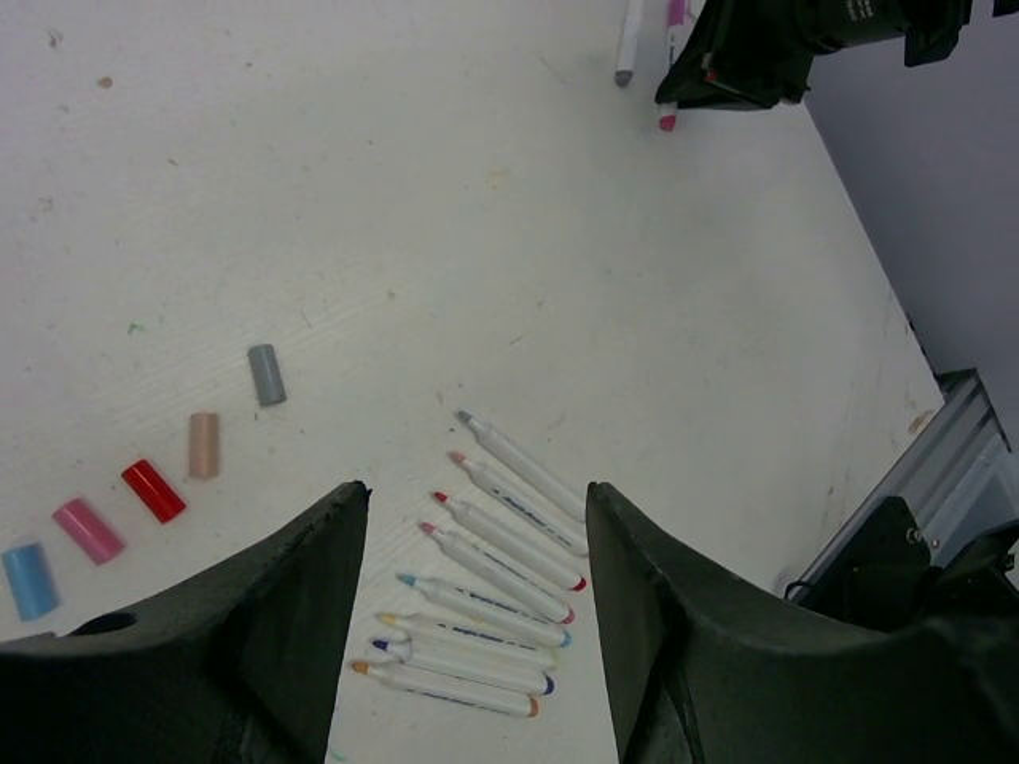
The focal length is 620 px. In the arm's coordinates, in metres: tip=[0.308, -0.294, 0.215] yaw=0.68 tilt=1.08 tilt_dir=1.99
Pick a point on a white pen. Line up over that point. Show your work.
White pen: pixel (494, 441)
Spot straight below the gripper: (331, 493)
Offset right in the picture ≈ 0.092 m
Offset up in the picture ≈ 0.031 m
Picture right, in the arm's axes = (cos(yaw), sin(yaw)) = (cos(0.68), sin(0.68)) = (0.778, 0.629)
Picture up, in the arm's axes = (-sin(yaw), cos(yaw)) = (-0.629, 0.778)
Move = offset right × picture right + offset up × picture up = 0.092 × (0.778, 0.629) + 0.031 × (-0.629, 0.778) = (0.052, 0.082) m
Target = tip + move = (0.308, -0.294) + (0.052, 0.082) = (0.360, -0.212) m
Length of the move = √(0.052² + 0.082²) = 0.097 m
Already lined up (within 0.02 m)? 0.097 ≥ 0.02, so no
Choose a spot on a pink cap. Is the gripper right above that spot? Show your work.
Pink cap: pixel (80, 521)
Spot straight below the gripper: (331, 493)
Offset right in the picture ≈ -0.109 m
Offset up in the picture ≈ -0.014 m
Picture right, in the arm's axes = (cos(yaw), sin(yaw)) = (cos(0.68), sin(0.68)) = (0.778, 0.629)
Picture up, in the arm's axes = (-sin(yaw), cos(yaw)) = (-0.629, 0.778)
Move = offset right × picture right + offset up × picture up = -0.109 × (0.778, 0.629) + (-0.014) × (-0.629, 0.778) = (-0.076, -0.079) m
Target = tip + move = (0.308, -0.294) + (-0.076, -0.079) = (0.232, -0.373) m
Length of the move = √((-0.076)² + (-0.079)²) = 0.110 m
Lined up (within 0.02 m)? 0.110 ≥ 0.02, so no
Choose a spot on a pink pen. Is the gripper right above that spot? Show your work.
Pink pen: pixel (663, 123)
Spot straight below the gripper: (331, 493)
Offset right in the picture ≈ 0.233 m
Offset up in the picture ≈ 0.283 m
Picture right, in the arm's axes = (cos(yaw), sin(yaw)) = (cos(0.68), sin(0.68)) = (0.778, 0.629)
Picture up, in the arm's axes = (-sin(yaw), cos(yaw)) = (-0.629, 0.778)
Move = offset right × picture right + offset up × picture up = 0.233 × (0.778, 0.629) + 0.283 × (-0.629, 0.778) = (0.003, 0.367) m
Target = tip + move = (0.308, -0.294) + (0.003, 0.367) = (0.311, 0.073) m
Length of the move = √(0.003² + 0.367²) = 0.367 m
Lined up (within 0.02 m)? 0.367 ≥ 0.02, so no
